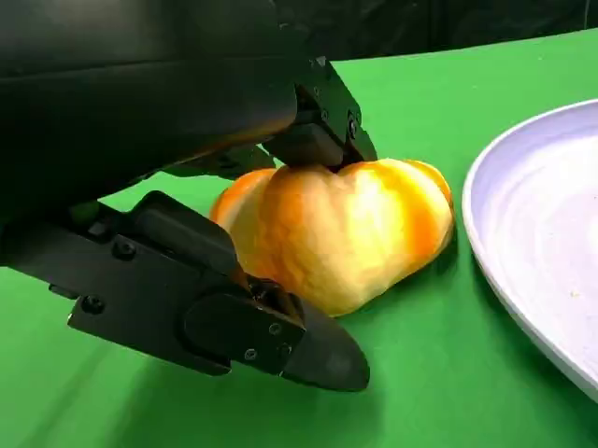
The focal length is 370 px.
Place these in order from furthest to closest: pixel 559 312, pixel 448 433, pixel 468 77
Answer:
pixel 468 77
pixel 559 312
pixel 448 433

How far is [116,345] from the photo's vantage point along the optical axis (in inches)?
5.97

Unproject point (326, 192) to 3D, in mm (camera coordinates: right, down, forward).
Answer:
(8, -11, 124)

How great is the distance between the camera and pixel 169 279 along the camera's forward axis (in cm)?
7.9

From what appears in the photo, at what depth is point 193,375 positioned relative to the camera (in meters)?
0.133

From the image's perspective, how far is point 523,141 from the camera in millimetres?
179

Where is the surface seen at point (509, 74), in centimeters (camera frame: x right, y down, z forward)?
(17.1, -12.7, 30.4)

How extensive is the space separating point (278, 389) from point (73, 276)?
77 millimetres

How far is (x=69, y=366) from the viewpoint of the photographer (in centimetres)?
14.8

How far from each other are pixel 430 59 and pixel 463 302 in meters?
0.321

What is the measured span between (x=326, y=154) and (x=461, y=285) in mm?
73

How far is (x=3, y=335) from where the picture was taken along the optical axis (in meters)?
0.170

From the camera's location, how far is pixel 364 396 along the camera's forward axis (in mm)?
115

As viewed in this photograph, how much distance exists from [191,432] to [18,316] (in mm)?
123

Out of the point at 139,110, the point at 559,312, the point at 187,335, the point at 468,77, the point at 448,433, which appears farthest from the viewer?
the point at 468,77

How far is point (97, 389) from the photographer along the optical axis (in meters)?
0.136

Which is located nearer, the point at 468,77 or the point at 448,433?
the point at 448,433

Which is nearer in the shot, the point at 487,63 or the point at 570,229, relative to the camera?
the point at 570,229

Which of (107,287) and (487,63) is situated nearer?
(107,287)

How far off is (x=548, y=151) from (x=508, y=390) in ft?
0.421

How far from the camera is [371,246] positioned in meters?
0.124

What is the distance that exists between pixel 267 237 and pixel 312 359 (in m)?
0.048

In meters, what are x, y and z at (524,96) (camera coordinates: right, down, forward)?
(0.160, -0.094, 0.264)
